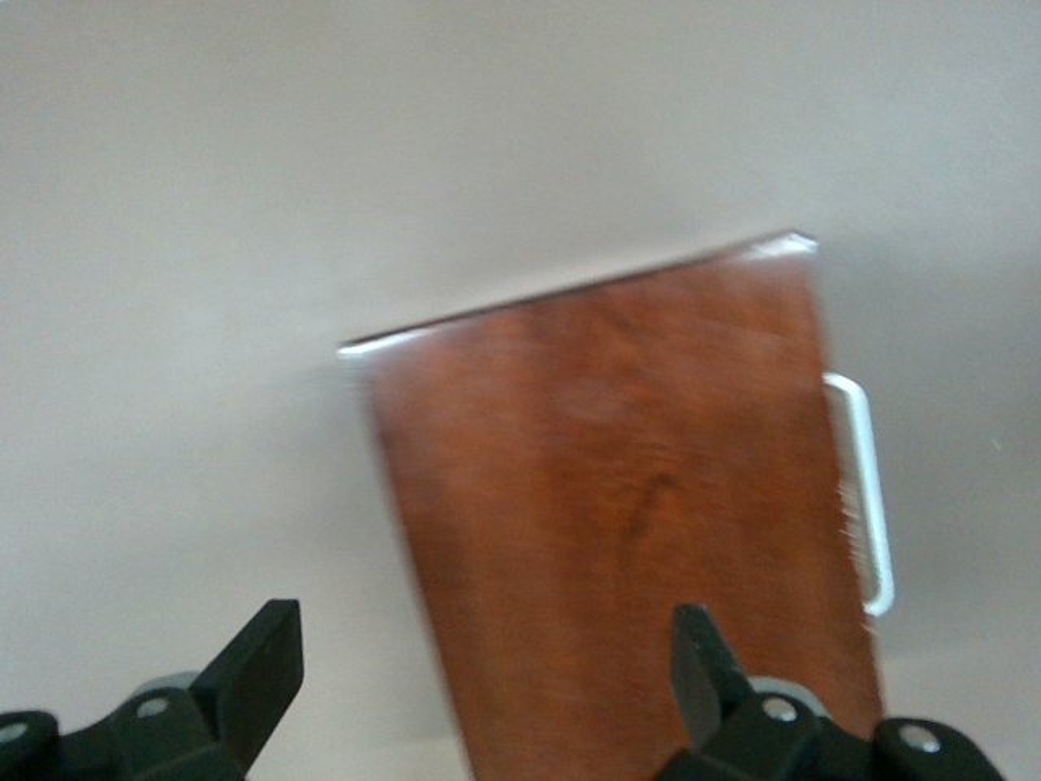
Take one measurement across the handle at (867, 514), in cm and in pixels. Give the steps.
Physical size ≈ 22.4 cm
Opposite edges: (843, 376), (885, 610)
Size in the image = √((885 − 843)² + (610 − 376)²) = 238 px
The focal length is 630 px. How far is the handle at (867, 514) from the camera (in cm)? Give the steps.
Distance = focal length × physical size ÷ size in the image = 630 × 22.4 ÷ 238 = 59.3 cm
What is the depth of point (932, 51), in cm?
50.0
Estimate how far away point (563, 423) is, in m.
0.356
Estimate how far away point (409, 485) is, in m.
0.370
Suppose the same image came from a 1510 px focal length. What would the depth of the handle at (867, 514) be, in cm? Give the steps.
Distance = focal length × physical size ÷ size in the image = 1510 × 22.4 ÷ 238 = 142.1 cm
